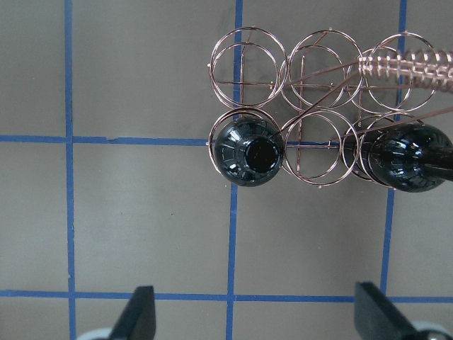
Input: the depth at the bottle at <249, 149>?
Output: Somewhere near 9.1 inches.
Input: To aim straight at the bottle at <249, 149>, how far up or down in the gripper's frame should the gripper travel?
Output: That's 2.6 inches up, gripper frame.
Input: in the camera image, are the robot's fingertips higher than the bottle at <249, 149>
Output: No.
